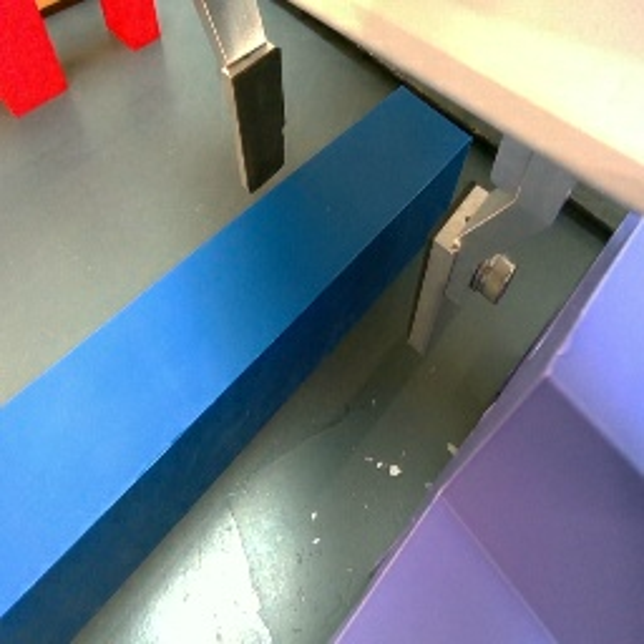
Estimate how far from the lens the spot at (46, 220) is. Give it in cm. Roughly 17.9 cm.
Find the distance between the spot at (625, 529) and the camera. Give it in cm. Roughly 4.0 cm.
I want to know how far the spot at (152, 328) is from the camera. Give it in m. The depth is 0.115 m.
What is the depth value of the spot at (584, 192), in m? The spot at (584, 192) sits about 0.193 m away.
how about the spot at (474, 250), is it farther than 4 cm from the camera yes
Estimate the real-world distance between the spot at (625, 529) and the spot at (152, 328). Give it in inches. Best guess: 4.3 in.
